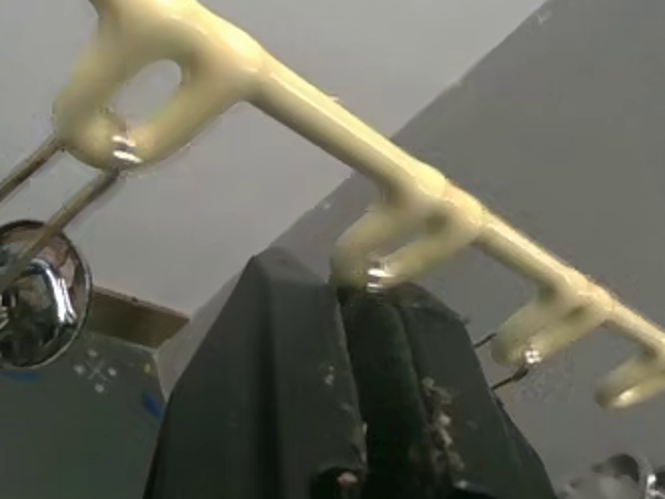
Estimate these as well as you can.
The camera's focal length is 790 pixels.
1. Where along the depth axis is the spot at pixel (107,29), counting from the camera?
around 6.9cm
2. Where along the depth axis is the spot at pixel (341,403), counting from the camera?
around 6.6cm
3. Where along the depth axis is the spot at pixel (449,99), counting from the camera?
around 103.6cm
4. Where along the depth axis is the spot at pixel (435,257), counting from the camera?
around 9.1cm
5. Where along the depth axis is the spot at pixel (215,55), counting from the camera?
around 7.3cm
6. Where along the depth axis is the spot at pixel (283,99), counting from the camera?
around 7.7cm
